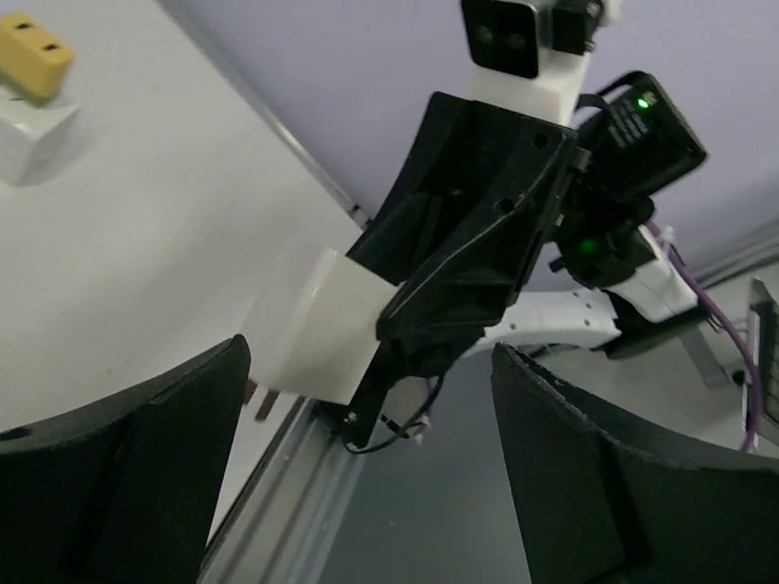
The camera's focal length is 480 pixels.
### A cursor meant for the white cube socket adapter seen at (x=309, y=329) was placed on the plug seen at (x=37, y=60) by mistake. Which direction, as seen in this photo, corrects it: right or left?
right

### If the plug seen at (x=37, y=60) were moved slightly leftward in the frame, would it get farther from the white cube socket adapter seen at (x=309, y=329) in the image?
yes

